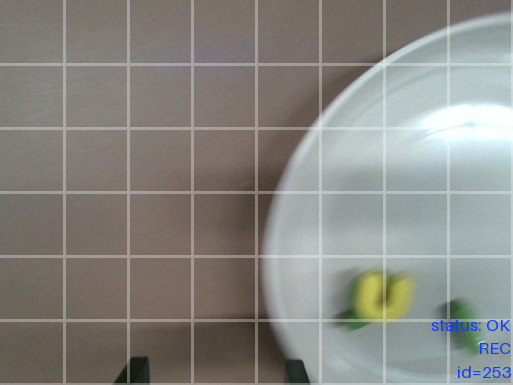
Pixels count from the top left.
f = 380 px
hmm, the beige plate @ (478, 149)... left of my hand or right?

Right

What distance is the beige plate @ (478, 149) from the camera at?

Approximately 18.3cm

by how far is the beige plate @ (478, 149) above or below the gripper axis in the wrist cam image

10.0cm up

